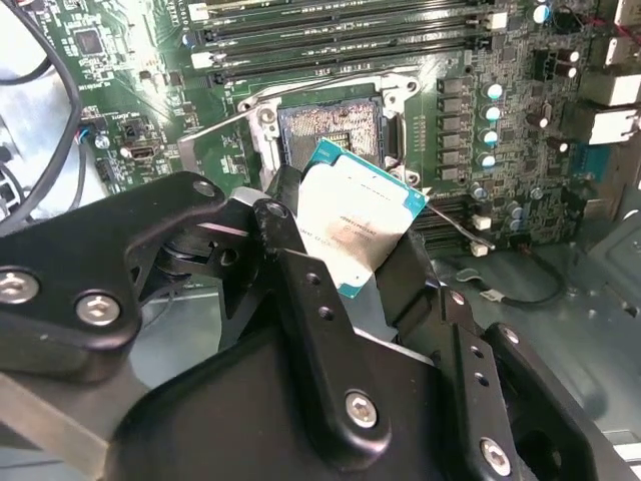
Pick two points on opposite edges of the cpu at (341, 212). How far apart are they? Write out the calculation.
Actual size ≈ 4.4 cm
Opposite edges: (301, 181), (391, 250)
Size in the image = √((391 − 301)² + (250 − 181)²) = 113 px
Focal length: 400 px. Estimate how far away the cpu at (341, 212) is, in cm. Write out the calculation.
Depth = focal length × actual size / size in the image = 400 × 4.4 / 113 = 15.6 cm
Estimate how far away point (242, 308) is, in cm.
10.2
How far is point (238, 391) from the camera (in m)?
0.065
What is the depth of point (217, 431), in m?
0.058
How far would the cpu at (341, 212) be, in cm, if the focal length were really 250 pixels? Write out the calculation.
Depth = focal length × actual size / size in the image = 250 × 4.4 / 113 = 9.7 cm
